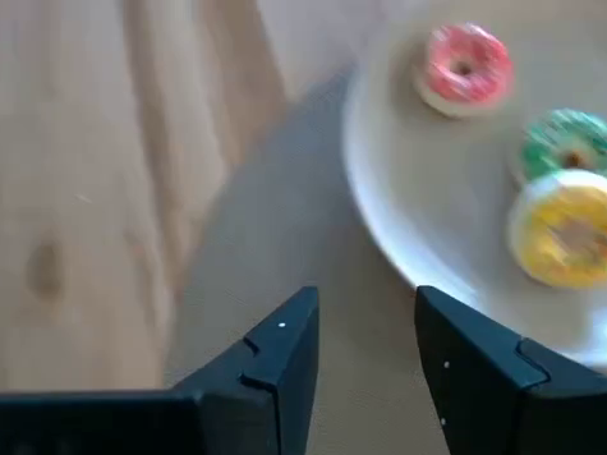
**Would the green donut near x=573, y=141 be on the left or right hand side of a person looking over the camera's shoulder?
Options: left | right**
right

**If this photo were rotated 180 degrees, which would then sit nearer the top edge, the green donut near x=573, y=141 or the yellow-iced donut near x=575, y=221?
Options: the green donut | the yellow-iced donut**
the yellow-iced donut

